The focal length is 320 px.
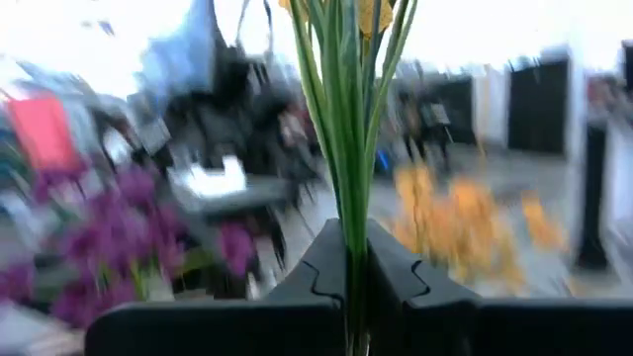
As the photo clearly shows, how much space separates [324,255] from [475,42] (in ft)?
16.972

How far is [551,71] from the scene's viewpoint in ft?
13.164

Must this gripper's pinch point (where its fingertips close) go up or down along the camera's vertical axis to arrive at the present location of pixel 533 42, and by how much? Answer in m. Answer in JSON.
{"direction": "up", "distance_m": 1.801}

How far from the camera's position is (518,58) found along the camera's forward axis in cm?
422.0

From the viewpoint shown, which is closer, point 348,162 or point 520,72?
point 348,162

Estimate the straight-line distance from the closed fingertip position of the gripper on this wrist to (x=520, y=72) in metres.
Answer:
5.128

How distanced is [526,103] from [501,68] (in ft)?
1.891

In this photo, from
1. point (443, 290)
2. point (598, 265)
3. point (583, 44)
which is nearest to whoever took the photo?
point (443, 290)

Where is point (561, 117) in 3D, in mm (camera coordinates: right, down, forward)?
(3098, -808, 4074)

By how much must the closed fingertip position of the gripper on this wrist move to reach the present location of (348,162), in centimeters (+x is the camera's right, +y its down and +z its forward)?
(-0.3, -2.3, -2.0)

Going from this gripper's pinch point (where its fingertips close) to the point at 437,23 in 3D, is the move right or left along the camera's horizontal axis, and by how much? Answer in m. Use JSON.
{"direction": "right", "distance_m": 1.633}

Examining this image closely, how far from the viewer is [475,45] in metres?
4.398

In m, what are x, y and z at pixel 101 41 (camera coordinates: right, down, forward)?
(-1.811, -1.148, 2.616)

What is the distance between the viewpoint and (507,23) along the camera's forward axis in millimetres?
4183

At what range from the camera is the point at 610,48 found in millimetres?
3636

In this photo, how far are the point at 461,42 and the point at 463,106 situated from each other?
884mm

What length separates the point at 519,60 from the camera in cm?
421.7

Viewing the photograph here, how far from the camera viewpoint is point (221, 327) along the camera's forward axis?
0.113 ft

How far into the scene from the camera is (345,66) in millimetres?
85

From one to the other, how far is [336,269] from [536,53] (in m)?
5.179

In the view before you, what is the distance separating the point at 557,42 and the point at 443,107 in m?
1.509

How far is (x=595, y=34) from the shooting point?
12.120 feet

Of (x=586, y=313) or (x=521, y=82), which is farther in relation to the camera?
(x=521, y=82)

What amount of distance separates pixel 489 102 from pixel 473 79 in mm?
395

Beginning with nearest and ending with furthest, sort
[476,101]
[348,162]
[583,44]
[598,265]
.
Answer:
[348,162] < [598,265] < [583,44] < [476,101]

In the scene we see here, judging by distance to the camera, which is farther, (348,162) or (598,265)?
(598,265)

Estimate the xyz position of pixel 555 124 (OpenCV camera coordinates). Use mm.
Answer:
(3066, -729, 4136)
